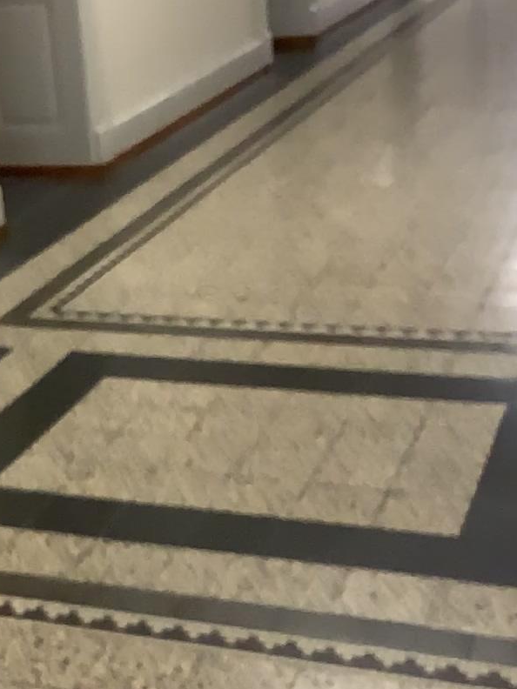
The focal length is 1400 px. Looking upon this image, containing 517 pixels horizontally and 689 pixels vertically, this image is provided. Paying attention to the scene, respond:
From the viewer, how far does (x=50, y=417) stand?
4.01m

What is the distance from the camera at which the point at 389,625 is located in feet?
9.47

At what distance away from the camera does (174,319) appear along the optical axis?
475 centimetres

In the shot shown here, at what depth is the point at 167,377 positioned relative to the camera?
4.26 m

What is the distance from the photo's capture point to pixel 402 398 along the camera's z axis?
4.05m

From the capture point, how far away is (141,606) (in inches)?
118
